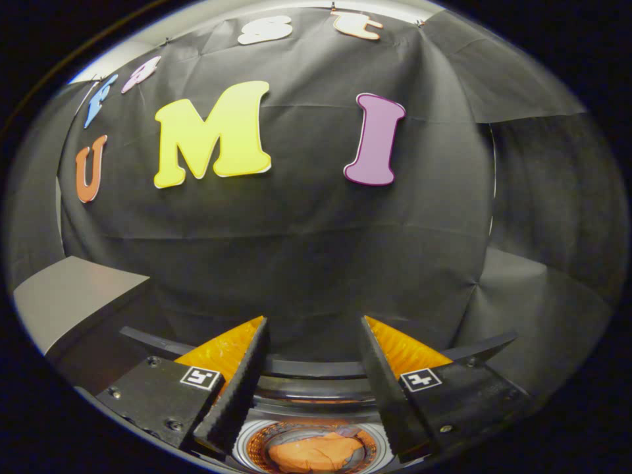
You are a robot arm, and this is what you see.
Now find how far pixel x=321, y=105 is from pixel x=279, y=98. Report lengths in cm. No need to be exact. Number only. 11
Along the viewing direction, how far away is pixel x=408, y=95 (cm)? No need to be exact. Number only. 40
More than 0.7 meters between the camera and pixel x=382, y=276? No
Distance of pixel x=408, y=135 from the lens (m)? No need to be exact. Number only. 0.45
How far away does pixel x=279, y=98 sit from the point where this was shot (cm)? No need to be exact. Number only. 41
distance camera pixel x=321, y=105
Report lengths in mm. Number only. 426
